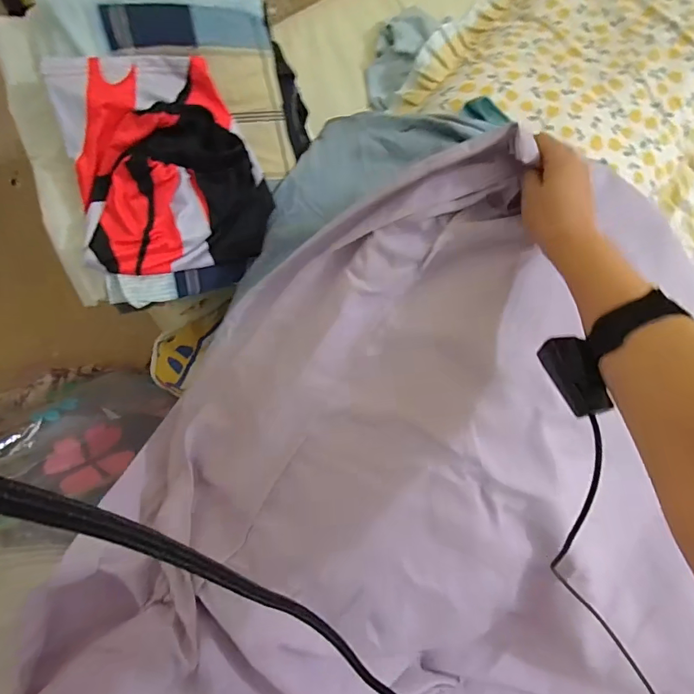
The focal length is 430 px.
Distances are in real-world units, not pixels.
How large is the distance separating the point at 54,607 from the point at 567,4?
4.094 ft

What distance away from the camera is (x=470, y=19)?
2.791 feet

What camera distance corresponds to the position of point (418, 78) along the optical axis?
2.582 ft

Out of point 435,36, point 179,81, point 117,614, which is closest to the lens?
point 179,81

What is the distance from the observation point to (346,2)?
0.873 meters

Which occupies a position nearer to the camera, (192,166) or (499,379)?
(499,379)

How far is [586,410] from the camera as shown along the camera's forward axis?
1.160ft

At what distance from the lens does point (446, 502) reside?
0.442 metres

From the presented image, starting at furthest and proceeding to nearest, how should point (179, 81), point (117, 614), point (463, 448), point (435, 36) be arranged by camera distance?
point (435, 36) → point (117, 614) → point (179, 81) → point (463, 448)

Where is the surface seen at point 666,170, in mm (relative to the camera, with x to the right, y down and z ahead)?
(543, -300, 737)

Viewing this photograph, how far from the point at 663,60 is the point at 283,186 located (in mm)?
709

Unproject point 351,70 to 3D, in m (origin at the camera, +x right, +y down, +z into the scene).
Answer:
(0.009, -0.540, 0.845)

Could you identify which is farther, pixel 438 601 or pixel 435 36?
pixel 435 36

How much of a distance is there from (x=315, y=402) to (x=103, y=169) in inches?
14.96

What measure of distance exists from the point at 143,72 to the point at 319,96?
0.420 m

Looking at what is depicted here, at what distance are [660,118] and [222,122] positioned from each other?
28.25 inches

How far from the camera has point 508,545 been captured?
484 mm

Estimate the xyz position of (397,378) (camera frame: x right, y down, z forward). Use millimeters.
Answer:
(52, 32, 449)

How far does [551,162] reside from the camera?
0.397 meters

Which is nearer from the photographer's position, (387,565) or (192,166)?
(387,565)

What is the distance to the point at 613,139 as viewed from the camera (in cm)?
71.2

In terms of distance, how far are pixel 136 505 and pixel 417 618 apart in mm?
353

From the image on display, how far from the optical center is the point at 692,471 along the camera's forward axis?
258 millimetres
